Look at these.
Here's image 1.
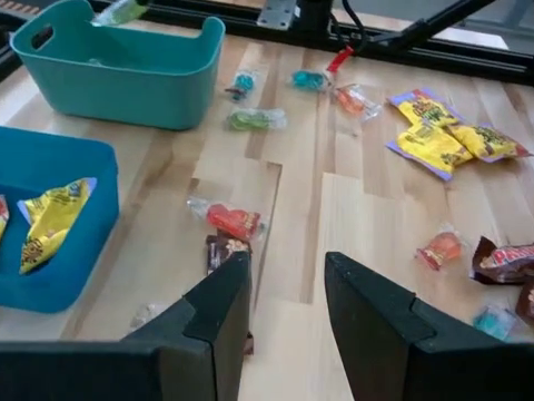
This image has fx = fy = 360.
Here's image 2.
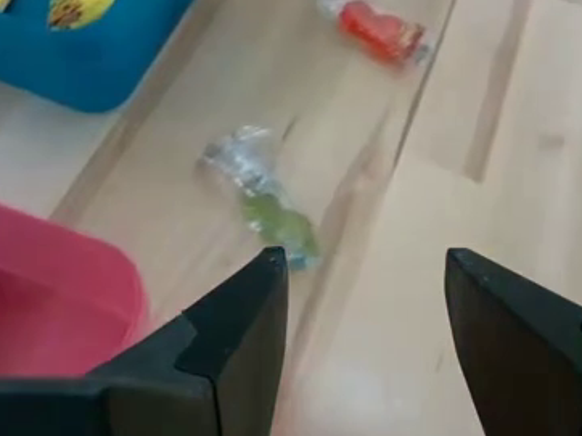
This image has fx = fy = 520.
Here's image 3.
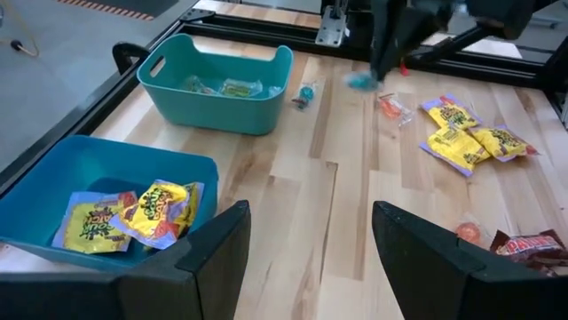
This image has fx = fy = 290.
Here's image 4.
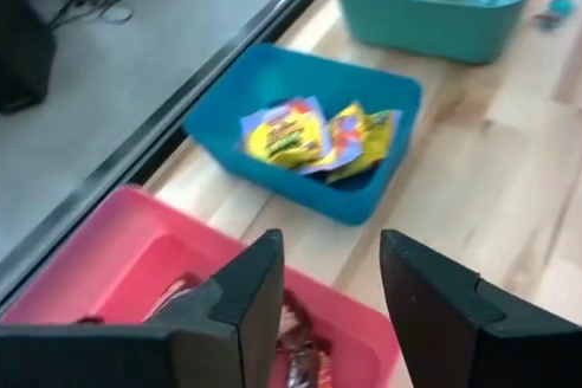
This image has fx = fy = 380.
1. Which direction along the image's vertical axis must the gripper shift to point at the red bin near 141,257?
Down
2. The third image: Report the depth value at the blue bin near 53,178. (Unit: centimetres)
31.2 centimeters
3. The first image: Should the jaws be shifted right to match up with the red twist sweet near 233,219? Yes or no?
No
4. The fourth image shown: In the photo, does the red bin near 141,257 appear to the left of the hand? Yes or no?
Yes
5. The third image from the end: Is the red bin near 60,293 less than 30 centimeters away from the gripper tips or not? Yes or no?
Yes
